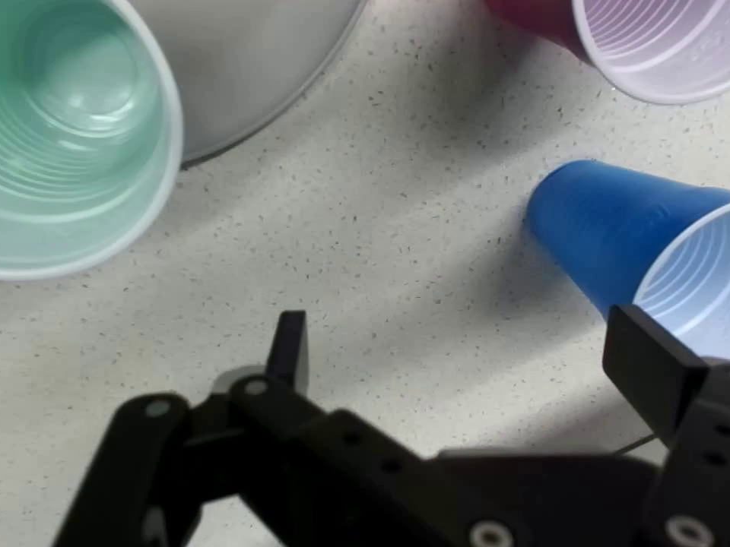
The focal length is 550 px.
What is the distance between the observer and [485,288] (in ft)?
1.16

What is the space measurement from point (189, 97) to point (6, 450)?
246 millimetres

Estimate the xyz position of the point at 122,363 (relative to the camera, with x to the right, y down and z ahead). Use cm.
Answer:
(-14.2, 5.3, 32.3)

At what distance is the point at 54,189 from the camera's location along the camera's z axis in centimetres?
20.2

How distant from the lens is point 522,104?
0.30 metres

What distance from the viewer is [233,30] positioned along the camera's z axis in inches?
9.79

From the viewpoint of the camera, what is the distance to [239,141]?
0.28 meters

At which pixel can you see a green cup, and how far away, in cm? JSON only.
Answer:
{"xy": [14, 153], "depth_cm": 20.8}

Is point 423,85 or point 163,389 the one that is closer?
point 423,85

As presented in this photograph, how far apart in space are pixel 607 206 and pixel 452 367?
0.520ft

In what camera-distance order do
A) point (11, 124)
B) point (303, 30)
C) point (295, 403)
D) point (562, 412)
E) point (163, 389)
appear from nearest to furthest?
point (295, 403)
point (11, 124)
point (303, 30)
point (163, 389)
point (562, 412)

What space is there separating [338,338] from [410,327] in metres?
0.05

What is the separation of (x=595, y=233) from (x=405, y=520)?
8.71 inches

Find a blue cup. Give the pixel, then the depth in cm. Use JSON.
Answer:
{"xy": [601, 228], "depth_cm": 26.0}

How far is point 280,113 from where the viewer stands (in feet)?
0.90

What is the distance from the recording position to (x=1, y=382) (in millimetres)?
312

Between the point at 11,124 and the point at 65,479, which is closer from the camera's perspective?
the point at 11,124

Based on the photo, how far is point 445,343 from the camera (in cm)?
36.7

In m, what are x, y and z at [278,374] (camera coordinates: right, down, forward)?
(-0.019, 0.022, 0.122)
